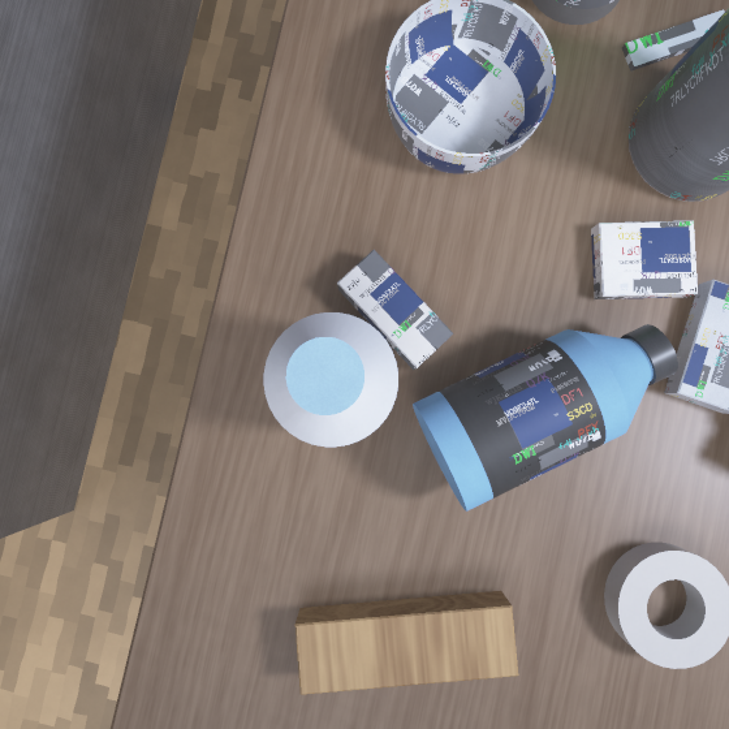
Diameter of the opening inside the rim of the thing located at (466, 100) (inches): 3.5 in
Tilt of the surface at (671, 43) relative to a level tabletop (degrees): 0°
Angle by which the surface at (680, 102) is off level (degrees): 90°
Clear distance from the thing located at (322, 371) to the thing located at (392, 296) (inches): 0.3 in
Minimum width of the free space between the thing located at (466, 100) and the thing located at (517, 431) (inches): 4.0 in
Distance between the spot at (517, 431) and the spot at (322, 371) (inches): 4.4 in
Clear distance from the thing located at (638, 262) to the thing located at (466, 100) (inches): 2.5 in
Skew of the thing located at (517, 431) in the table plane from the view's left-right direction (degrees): 26°
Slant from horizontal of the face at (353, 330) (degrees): 55°
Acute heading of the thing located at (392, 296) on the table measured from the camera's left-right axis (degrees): 47°
